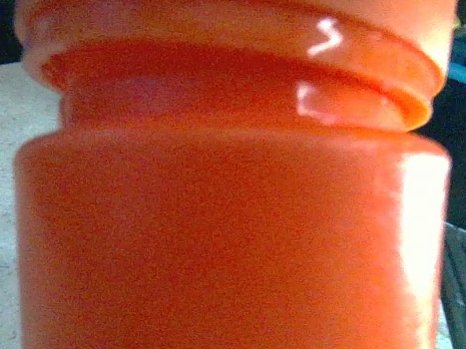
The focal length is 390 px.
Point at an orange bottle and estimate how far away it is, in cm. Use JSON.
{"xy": [230, 280], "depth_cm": 4.3}
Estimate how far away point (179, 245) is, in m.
0.043
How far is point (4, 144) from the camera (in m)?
0.438
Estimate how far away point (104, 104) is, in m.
0.050
